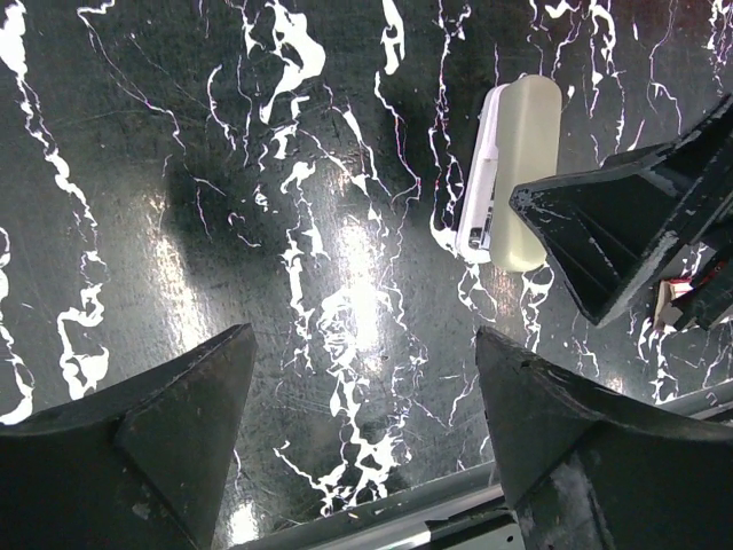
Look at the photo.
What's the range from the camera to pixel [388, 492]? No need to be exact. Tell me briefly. 12 inches.
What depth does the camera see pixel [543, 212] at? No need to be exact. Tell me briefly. The depth is 8 inches.
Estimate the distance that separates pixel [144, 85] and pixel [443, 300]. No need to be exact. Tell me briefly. About 8 inches.
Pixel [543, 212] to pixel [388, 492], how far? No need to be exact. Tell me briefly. The distance is about 9 inches.
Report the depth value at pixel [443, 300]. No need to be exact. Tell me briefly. That's 11 inches.
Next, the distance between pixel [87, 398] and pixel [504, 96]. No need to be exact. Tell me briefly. They're about 9 inches apart.
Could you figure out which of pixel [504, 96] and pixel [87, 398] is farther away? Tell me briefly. It's pixel [504, 96].
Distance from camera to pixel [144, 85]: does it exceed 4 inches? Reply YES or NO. YES
